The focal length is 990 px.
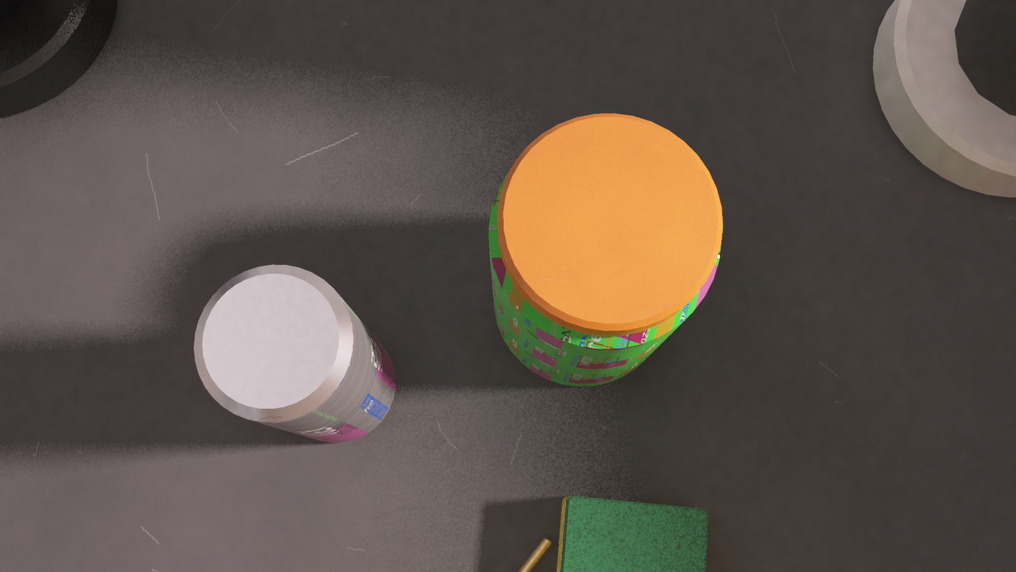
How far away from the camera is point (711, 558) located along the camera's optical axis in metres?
0.439

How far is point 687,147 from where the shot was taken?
329 millimetres

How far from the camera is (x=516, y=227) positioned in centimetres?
32.2

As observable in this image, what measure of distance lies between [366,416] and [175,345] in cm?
11.3

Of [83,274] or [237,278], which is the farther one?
[83,274]

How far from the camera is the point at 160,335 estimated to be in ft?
1.510

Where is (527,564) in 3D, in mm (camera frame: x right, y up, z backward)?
(9, -123, -434)

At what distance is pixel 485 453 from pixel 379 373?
79 mm

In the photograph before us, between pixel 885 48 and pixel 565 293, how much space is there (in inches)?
9.74

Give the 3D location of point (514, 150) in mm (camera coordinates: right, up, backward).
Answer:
(3, 66, -479)

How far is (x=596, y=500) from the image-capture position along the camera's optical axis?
0.409 meters

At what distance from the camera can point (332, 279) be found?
1.528ft

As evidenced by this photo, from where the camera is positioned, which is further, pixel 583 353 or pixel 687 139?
pixel 687 139

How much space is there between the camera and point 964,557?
439 mm

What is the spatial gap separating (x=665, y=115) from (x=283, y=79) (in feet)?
0.619

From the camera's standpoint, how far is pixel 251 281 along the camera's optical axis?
32.8 cm

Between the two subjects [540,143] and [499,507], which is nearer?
[540,143]
